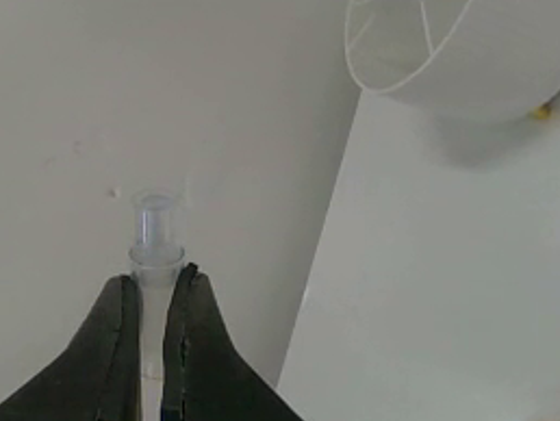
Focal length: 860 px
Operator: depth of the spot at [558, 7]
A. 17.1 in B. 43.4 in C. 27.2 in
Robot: A
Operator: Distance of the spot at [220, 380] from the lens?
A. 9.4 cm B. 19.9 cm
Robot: A
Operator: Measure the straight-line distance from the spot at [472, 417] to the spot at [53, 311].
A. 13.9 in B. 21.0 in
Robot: A
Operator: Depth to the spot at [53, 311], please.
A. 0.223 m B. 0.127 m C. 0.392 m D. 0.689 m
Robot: D
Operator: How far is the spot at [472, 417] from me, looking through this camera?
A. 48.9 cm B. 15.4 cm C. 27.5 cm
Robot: A
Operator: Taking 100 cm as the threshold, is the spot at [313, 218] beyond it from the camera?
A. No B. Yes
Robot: A
